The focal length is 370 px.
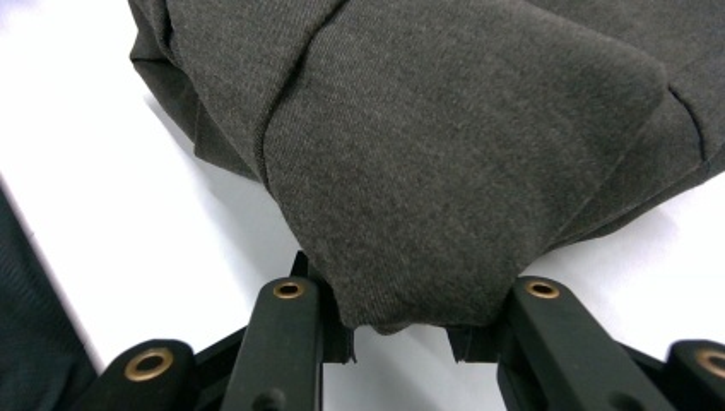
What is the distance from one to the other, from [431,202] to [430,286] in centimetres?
1.6

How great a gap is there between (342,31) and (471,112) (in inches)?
1.15

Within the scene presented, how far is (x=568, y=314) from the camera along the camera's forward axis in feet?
0.215

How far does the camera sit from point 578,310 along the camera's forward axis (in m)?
0.067

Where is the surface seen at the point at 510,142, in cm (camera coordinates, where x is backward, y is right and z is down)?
(-6.8, 2.7, -1.1)

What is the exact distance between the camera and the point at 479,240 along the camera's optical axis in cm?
6.9

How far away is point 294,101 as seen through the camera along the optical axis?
7.3 centimetres

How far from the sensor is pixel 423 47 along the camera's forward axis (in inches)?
2.78

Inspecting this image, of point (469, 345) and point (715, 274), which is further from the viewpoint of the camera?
point (715, 274)

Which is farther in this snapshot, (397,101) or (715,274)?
(715,274)

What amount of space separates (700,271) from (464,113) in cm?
15.8

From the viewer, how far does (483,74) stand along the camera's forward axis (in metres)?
0.069

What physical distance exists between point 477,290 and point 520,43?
0.152ft

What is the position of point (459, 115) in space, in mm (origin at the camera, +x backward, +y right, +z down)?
(-69, 18, -17)

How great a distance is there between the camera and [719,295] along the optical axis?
152 mm

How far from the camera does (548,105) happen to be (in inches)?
2.66

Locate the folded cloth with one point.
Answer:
[445,154]
